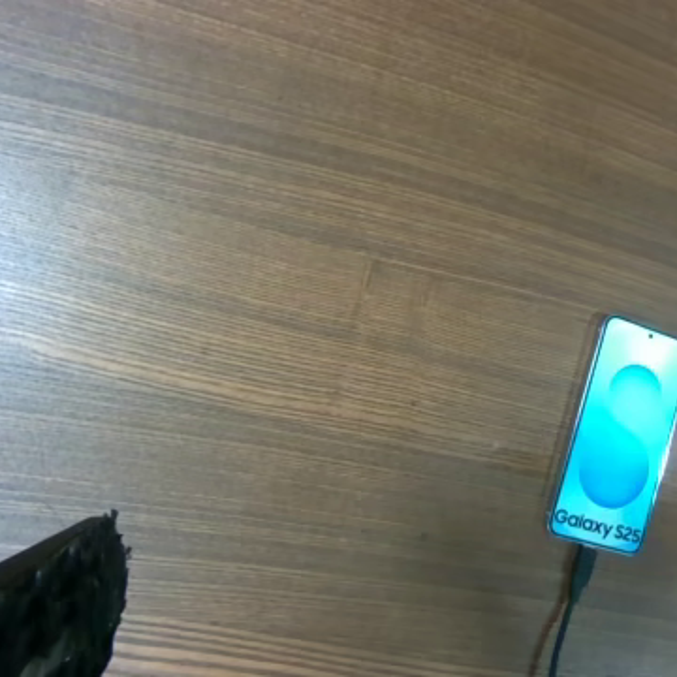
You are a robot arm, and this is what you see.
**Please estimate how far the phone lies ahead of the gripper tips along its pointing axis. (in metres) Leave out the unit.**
0.250

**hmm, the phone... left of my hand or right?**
right

